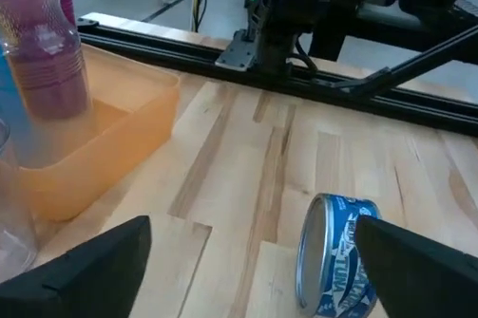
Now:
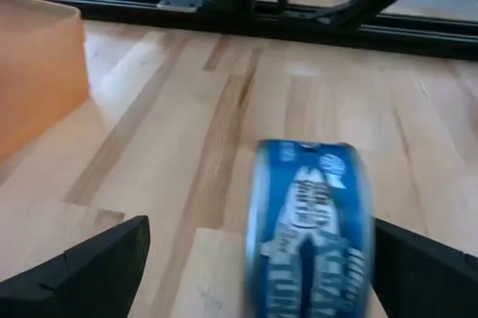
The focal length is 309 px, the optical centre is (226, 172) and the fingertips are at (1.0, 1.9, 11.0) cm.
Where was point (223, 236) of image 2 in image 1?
[278, 248]
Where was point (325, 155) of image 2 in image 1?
[361, 208]
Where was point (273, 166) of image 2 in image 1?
[335, 211]
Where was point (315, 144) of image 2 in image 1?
[353, 200]
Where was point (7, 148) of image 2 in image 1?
[125, 171]
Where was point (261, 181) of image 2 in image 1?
[329, 220]
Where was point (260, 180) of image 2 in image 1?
[329, 219]
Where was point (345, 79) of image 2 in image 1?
[359, 137]
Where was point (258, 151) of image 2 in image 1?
[325, 201]
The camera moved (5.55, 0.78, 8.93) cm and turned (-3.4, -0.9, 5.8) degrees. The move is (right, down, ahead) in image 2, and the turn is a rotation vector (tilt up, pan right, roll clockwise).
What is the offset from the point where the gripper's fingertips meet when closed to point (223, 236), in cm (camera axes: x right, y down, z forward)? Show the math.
Match in image 1: (278, 248)
Lens distortion: small
With the camera's turn undone = (278, 248) rotated by (3.4, 0.9, -5.8) degrees = (289, 223)
Parallax in x = 289 - 223 = 66 px
Pixels from centre = 289 - 226 = 63 px
Depth = (focal length * move right - pixels from centre * move ahead) / parallax = (309 * 5.55 - 63 * 8.93) / 66 = (1714.95 - 562.59) / 66 = 1152.36 / 66 = 17.5 cm
Right of the camera = (x - centre x) * depth / focal length = (223 - 226) * 17.5 / 309 = -0.2 cm
Down from the camera = (y - centre y) * depth / focal length = (236 - 172) * 17.5 / 309 = 3.6 cm
From the fingertips = (right, down, depth) - fingertips = (-0.2, 3.6, 17.5) - (1.0, 1.9, 11.0) = (-1.2, 1.7, 6.5) cm
Between the fingers? no
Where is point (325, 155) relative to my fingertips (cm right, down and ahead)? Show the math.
Match in image 1: (361, 208)
Lens distortion: small
With the camera's turn undone = (361, 208) rotated by (3.4, 0.9, -5.8) degrees = (368, 176)
Parallax in x = 368 - 325 = 43 px
Pixels from centre = 368 - 226 = 142 px
Depth = (focal length * move right - pixels from centre * move ahead) / parallax = (309 * 5.55 - 142 * 8.93) / 43 = (1714.95 - 1268.06) / 43 = 446.89 / 43 = 10.4 cm
Right of the camera = (x - centre x) * depth / focal length = (325 - 226) * 10.4 / 309 = 3.3 cm
Down from the camera = (y - centre y) * depth / focal length = (155 - 172) * 10.4 / 309 = -0.6 cm
From the fingertips = (right, down, depth) - fingertips = (3.3, -0.6, 10.4) - (1.0, 1.9, 11.0) = (2.3, -2.5, -0.6) cm
Between the fingers? no
